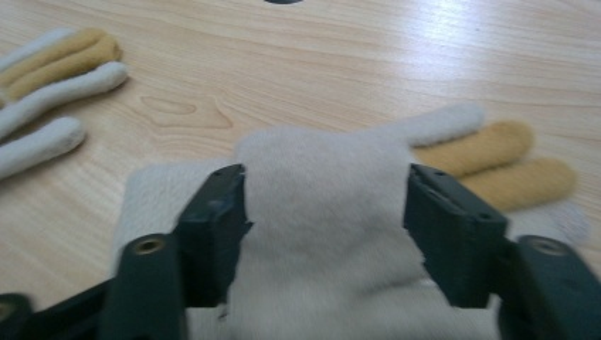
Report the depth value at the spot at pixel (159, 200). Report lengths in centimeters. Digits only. 13.2
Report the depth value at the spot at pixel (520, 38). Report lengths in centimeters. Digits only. 19.6
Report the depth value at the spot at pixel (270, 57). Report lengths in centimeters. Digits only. 19.4
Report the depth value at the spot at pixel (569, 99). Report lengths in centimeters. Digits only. 17.2
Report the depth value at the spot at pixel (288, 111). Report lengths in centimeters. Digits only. 17.2
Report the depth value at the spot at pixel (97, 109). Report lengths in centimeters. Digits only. 17.6
